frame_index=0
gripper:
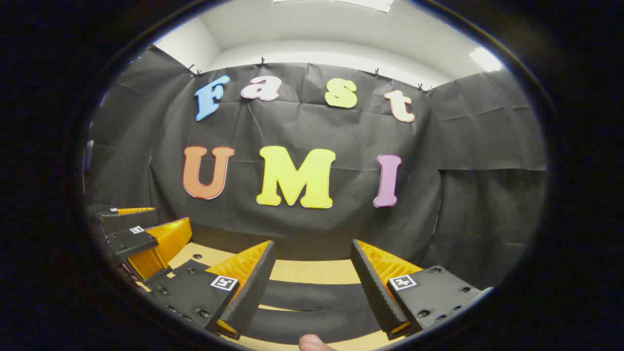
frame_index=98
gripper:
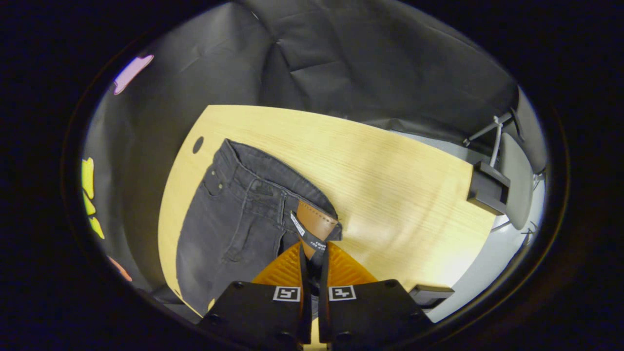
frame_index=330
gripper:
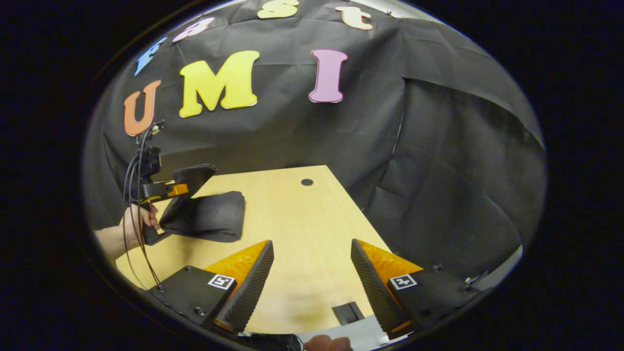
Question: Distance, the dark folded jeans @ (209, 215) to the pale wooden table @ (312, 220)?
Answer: Approximately 336 mm.

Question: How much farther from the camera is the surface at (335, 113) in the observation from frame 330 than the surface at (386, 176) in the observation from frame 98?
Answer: 496 mm.

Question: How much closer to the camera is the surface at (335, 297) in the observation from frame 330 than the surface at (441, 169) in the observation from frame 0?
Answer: 616 mm.

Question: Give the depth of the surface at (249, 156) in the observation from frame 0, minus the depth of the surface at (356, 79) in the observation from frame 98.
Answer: 212 mm.

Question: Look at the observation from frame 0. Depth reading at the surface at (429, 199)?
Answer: Approximately 864 mm.

